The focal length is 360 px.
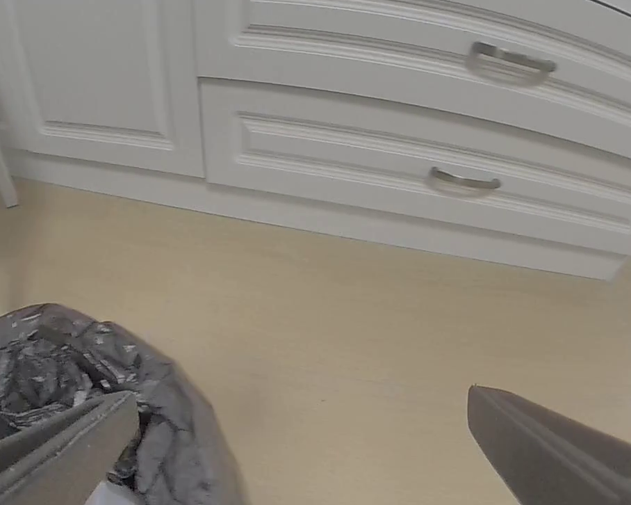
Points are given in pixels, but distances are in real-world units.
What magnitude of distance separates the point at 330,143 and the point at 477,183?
21.9 cm

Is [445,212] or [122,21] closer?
[122,21]

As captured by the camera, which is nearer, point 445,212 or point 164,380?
point 164,380

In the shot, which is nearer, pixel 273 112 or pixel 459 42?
pixel 459 42

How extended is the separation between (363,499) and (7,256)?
0.656 meters

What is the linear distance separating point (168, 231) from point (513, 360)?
59.0 centimetres

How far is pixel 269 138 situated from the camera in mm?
504

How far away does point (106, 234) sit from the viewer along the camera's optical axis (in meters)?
0.574

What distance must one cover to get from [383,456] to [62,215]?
667 millimetres

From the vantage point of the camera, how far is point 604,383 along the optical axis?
46.4cm

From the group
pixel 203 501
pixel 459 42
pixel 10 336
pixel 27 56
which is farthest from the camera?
pixel 27 56

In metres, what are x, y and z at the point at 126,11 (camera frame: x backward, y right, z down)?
(-0.388, -0.257, -0.325)

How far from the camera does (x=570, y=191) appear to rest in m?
0.489

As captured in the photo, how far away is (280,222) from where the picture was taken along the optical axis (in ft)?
2.067

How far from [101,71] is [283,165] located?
1.059 feet

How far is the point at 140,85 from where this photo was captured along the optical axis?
466 millimetres

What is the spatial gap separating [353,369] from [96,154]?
558mm

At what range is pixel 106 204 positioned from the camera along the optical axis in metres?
0.627

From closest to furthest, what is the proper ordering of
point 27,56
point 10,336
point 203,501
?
1. point 203,501
2. point 10,336
3. point 27,56

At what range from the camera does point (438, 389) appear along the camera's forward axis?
0.450 m

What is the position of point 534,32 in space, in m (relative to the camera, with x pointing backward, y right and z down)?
(-0.340, 0.261, -0.250)

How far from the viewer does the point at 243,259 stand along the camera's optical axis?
577 mm

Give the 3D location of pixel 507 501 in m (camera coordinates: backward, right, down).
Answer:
(-0.349, 0.223, 0.290)
